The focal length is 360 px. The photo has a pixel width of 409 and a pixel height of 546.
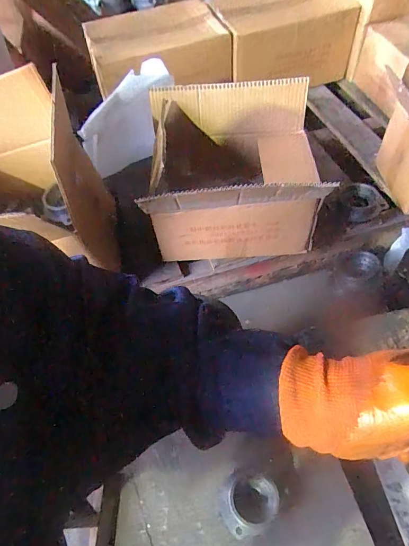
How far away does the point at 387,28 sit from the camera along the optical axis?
94.2 cm

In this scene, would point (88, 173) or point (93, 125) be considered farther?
point (88, 173)

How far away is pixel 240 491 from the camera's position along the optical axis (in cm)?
63.6

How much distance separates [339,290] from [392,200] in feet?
0.782

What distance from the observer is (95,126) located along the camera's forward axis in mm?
696

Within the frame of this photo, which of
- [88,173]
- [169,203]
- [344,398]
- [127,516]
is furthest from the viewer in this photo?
[88,173]

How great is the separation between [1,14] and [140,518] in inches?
47.19

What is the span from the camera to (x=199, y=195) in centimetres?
55.6

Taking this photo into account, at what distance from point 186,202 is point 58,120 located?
0.331 metres

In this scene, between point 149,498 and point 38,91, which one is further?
point 149,498

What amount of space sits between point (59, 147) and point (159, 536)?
2.556ft

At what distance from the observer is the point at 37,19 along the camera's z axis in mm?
1137

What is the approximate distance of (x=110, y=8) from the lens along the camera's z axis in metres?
1.136

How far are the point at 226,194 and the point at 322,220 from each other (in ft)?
1.077

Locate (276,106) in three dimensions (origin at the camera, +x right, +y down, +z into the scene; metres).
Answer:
(0.139, -0.321, 0.684)

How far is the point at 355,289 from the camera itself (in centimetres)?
81.6

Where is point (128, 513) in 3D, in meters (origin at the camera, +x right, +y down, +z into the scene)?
(-0.139, 0.441, 0.650)

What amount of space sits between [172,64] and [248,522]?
0.994 meters

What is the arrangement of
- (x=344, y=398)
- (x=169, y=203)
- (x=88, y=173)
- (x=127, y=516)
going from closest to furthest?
(x=344, y=398)
(x=169, y=203)
(x=127, y=516)
(x=88, y=173)

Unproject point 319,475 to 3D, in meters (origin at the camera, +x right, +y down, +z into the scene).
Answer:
(0.209, 0.369, 0.647)

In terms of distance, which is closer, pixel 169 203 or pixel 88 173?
pixel 169 203

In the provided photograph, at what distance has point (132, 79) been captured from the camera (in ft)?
2.190

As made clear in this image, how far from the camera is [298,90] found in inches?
25.80
